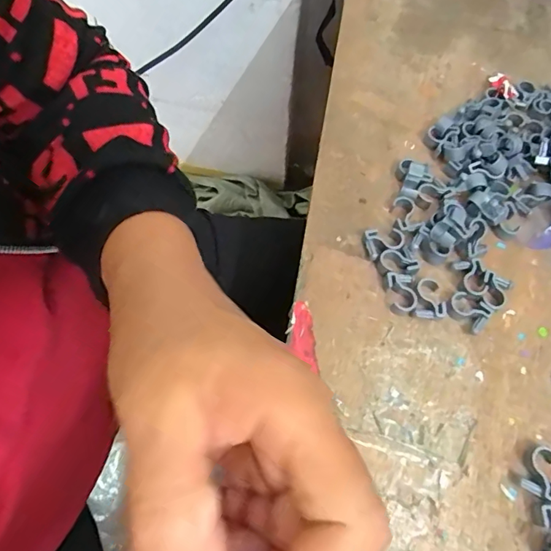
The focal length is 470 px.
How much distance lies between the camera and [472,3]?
415 mm

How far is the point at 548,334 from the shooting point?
0.293 meters

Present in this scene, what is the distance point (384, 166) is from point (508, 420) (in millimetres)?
180

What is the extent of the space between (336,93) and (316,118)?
25.26 inches

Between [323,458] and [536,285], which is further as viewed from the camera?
[536,285]

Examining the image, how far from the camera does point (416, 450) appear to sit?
263 millimetres

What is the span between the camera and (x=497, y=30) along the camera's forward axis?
1.323 feet

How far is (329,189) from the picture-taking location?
324 mm

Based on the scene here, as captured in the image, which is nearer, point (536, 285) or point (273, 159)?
point (536, 285)

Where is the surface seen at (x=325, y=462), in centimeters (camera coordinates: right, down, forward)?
(1.4, 4.9, 13.0)

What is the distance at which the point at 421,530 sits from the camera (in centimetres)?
24.9

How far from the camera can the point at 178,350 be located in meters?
0.146

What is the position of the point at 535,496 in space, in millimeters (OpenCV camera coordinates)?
(137, 114, 254)

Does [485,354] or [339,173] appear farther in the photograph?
[339,173]

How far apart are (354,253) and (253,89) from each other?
63.9 centimetres

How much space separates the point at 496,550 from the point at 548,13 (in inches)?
17.69

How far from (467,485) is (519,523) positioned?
3.0 centimetres

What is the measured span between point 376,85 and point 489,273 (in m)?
0.178

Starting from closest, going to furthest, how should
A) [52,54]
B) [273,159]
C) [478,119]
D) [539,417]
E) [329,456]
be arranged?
[329,456] → [52,54] → [539,417] → [478,119] → [273,159]

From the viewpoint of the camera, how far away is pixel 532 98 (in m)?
0.356

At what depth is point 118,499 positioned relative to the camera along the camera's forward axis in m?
0.477

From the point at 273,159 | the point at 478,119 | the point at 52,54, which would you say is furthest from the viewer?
the point at 273,159

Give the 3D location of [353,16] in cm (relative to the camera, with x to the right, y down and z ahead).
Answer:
(7.0, -23.3, 39.6)
